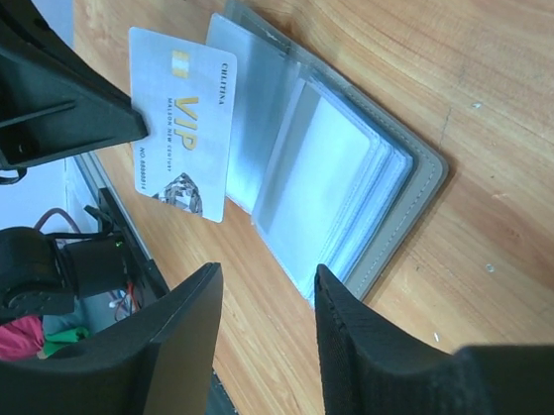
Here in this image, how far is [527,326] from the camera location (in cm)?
14.1

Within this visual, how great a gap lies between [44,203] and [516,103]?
0.770 m

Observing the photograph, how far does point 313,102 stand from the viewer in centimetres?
19.2

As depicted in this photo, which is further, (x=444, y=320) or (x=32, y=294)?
(x=32, y=294)

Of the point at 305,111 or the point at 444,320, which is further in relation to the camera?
the point at 305,111

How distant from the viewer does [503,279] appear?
0.145 m

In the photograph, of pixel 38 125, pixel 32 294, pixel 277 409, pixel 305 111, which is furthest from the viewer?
pixel 32 294

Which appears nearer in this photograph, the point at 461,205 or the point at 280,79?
the point at 461,205

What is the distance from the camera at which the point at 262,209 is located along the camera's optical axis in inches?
9.42

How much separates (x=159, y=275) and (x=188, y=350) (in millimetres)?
360

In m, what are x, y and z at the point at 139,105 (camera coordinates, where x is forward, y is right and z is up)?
(0.205, -0.066, 0.049)

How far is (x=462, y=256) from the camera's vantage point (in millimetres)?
156

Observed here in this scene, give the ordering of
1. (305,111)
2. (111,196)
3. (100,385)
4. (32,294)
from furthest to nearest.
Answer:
(111,196) > (32,294) > (305,111) > (100,385)

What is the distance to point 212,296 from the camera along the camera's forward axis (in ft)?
0.408

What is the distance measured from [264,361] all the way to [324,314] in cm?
20.9

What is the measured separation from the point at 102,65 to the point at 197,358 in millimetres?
450

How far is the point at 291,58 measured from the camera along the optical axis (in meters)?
0.206

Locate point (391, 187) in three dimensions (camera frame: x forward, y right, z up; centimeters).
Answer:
(16.7, 4.5, 0.8)

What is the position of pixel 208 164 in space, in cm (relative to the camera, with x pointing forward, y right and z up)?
(20.6, -3.3, 2.0)

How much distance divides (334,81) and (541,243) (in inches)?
4.18

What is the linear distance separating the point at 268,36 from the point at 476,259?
0.475 ft

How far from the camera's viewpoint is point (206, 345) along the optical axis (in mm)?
115

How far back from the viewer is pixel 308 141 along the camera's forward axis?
0.652ft
